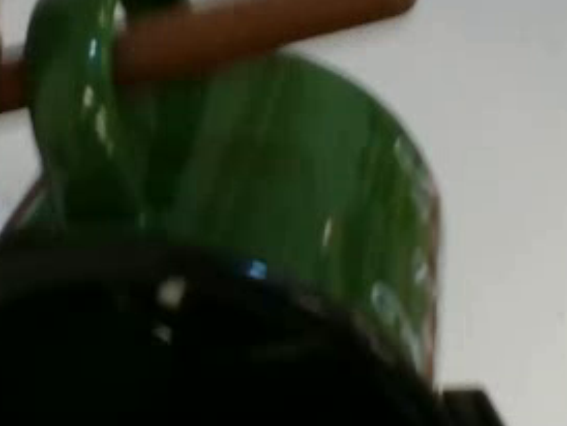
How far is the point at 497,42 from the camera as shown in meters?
0.637

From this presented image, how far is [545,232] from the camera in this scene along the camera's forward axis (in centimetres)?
55.5

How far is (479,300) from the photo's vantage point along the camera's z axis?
523 mm

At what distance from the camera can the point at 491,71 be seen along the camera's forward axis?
2.041ft

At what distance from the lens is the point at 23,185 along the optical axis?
52.4 cm

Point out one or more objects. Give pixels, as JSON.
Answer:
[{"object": "green mug", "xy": [253, 195]}]

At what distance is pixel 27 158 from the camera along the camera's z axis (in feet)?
1.761
